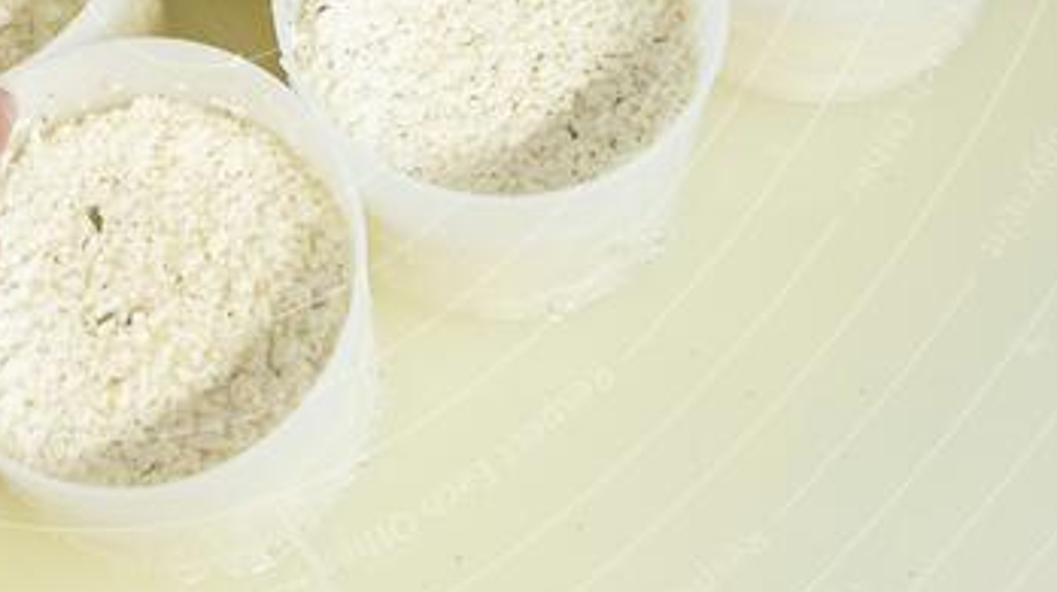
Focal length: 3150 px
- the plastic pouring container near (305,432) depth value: 105.0 cm
